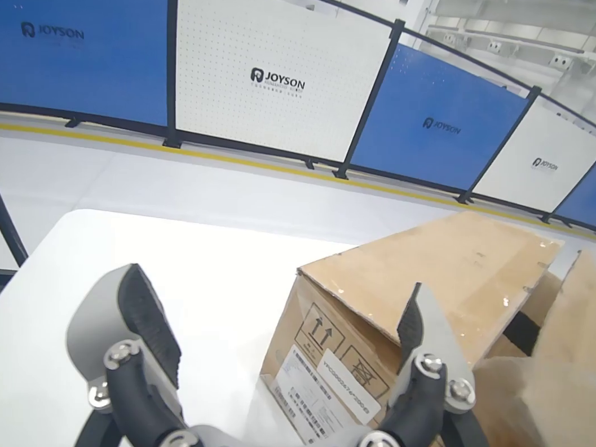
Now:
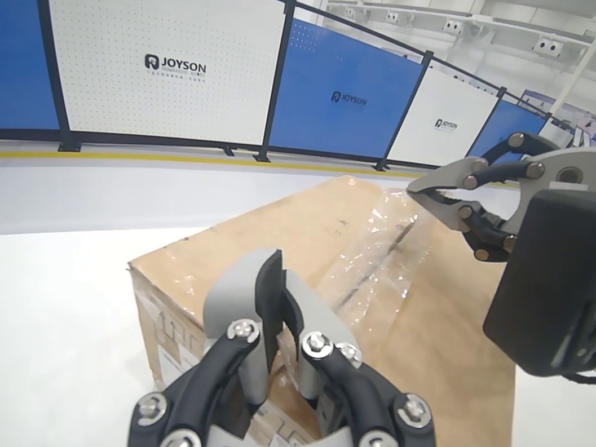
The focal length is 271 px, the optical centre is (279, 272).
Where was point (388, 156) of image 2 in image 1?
[474, 189]
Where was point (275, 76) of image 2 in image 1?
[369, 97]
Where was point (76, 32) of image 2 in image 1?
[196, 42]
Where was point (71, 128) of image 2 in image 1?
[177, 126]
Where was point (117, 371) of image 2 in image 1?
[230, 353]
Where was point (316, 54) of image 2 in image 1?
[415, 78]
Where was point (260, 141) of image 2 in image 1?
[342, 159]
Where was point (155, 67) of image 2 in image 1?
[259, 80]
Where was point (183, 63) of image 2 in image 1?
[285, 79]
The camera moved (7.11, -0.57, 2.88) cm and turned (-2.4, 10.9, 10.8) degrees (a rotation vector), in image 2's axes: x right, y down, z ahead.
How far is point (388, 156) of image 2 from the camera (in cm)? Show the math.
Match in image 1: (474, 189)
Lens distortion: small
Corrected for the turn = (474, 189) rotated by (2.4, -10.9, -10.8) degrees = (389, 158)
Disparity in y = 158 - 156 = 2 px, too small to triangulate
Depth ≈ 310.4 cm
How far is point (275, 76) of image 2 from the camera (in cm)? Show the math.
Match in image 1: (369, 97)
Lens distortion: small
Corrected for the turn = (369, 97) rotated by (2.4, -10.9, -10.8) degrees = (282, 78)
Disparity in x = 282 - 275 = 7 px, too small to triangulate
Depth ≈ 210.6 cm
